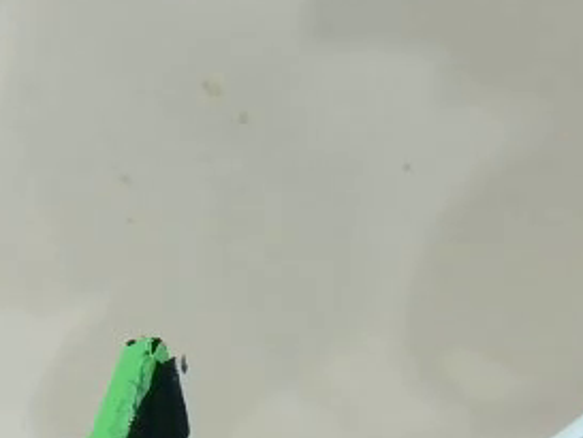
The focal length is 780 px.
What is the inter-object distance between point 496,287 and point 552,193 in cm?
5.7

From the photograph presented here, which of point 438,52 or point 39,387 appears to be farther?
point 39,387

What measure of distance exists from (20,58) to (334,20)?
0.178m

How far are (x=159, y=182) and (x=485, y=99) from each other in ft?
0.580

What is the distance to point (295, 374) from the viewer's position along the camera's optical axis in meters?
0.434

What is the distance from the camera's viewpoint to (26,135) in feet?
1.396

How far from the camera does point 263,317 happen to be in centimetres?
42.6

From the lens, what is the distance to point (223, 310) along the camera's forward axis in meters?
0.432

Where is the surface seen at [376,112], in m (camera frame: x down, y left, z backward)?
(-0.051, -0.042, -0.372)

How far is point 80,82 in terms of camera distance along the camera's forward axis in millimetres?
406

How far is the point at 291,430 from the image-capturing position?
44.9 centimetres

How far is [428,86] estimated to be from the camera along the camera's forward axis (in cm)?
36.2

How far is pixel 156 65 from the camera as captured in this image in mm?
392

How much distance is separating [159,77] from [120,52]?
0.083 ft

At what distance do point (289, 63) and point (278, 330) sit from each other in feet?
0.482

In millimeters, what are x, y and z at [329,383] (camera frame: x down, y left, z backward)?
(92, -22, -431)

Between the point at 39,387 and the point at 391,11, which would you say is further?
the point at 39,387

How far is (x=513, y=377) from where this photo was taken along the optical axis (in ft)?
1.319

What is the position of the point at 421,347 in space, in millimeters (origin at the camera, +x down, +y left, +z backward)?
(69, -70, -409)

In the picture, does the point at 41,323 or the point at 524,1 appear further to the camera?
the point at 41,323

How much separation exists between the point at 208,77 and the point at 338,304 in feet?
0.449
